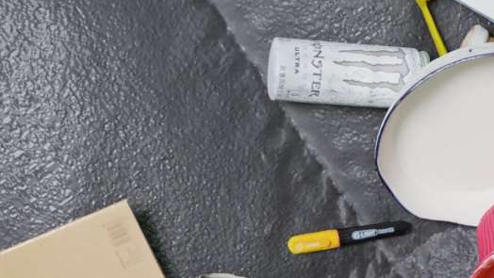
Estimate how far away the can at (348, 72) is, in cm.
80.8
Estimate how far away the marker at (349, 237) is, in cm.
86.5
